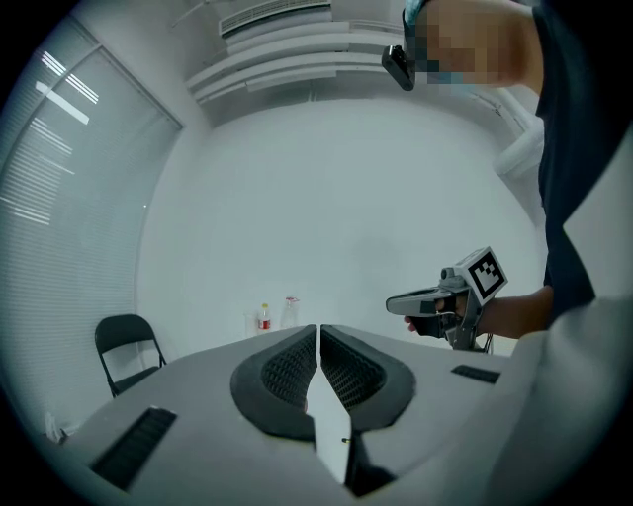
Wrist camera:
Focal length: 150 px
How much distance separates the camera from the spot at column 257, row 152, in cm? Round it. 100 cm
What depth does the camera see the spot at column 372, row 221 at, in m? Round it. 0.80 m
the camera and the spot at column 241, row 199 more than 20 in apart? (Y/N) Y
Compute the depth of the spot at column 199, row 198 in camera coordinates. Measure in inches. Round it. 40 in
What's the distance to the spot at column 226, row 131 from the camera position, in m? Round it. 1.14 m
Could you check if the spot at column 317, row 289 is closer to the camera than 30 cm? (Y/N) N
